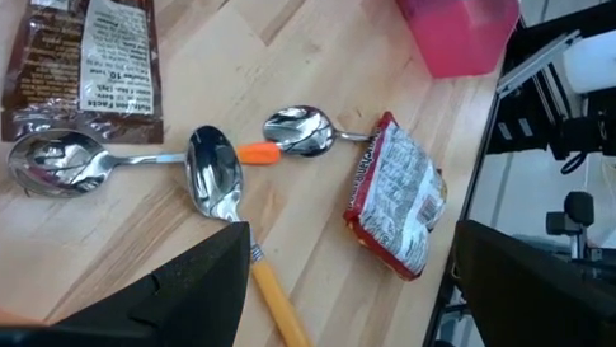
how far away is the point at [113, 205] from the camera in this shot
A: 12.8 cm
B: 41.1 cm
C: 22.9 cm
=> C
From where the camera sits, does the point at [509, 149] lie nearer than the point at [399, 207]?
A: No
B: Yes
=> A
what is distance of the point at [563, 34] to the camera
A: 63.2 cm
B: 112.4 cm
C: 35.5 cm
D: 200.0 cm
=> A
Of the point at [351, 139] and the point at [136, 90], which has the smaller depth?
A: the point at [136, 90]
B: the point at [351, 139]
=> A
Along the viewing direction, how far away is the point at [311, 237]?
A: 33.1 cm
B: 70.9 cm
C: 15.5 cm
D: 151.9 cm
=> A
Calculate the distance from the point at [509, 149] to the point at [136, 90].
A: 8.0 cm
B: 36.8 cm
C: 78.9 cm
D: 17.2 cm
=> C
